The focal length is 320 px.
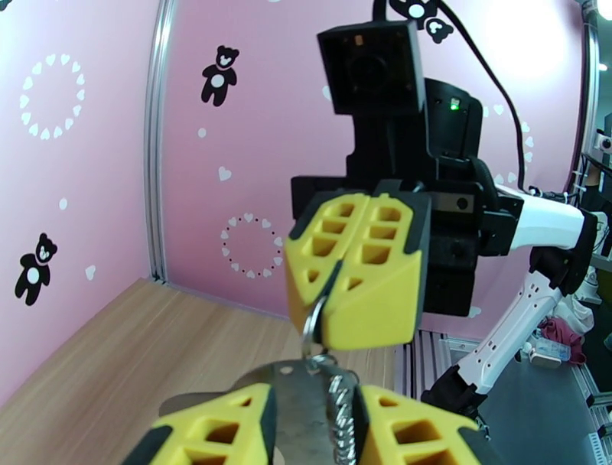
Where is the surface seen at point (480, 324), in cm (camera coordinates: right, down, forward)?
(43.1, 22.0, 73.0)

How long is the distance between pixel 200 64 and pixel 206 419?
2.648 feet

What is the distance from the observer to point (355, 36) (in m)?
0.108

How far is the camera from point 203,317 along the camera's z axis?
70.9cm

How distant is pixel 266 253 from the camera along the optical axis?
2.592ft

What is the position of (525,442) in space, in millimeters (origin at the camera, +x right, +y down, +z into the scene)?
(417, 398, 412)

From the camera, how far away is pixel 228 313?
2.433ft

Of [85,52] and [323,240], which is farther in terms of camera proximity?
[85,52]

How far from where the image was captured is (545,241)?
28.7cm

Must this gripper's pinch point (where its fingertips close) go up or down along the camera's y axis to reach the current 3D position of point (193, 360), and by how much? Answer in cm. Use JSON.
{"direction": "down", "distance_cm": 19.4}

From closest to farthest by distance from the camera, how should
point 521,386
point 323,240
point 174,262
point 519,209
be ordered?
point 323,240 < point 519,209 < point 521,386 < point 174,262

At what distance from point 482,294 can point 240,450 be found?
0.781 meters

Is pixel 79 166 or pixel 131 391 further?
pixel 79 166

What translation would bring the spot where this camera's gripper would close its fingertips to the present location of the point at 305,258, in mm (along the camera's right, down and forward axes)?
(-5, -42, 20)

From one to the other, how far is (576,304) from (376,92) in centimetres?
99.5

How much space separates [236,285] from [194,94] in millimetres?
513

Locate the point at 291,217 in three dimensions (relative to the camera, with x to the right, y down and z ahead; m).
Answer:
(-0.052, -0.050, 0.744)

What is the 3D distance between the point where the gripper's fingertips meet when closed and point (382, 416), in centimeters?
2.5

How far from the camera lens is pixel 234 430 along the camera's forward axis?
0.069 m

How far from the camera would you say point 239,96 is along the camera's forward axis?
67.6cm

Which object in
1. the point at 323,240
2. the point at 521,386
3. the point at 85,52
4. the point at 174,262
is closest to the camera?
the point at 323,240

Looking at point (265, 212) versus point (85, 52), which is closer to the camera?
point (85, 52)

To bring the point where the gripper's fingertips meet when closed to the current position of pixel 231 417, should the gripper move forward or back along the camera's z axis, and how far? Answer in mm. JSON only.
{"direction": "back", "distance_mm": 22}

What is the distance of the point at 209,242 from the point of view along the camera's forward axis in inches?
32.30

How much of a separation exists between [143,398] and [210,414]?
0.541m

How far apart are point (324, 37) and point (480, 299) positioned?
75.8 centimetres

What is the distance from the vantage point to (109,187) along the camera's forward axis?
2.125ft
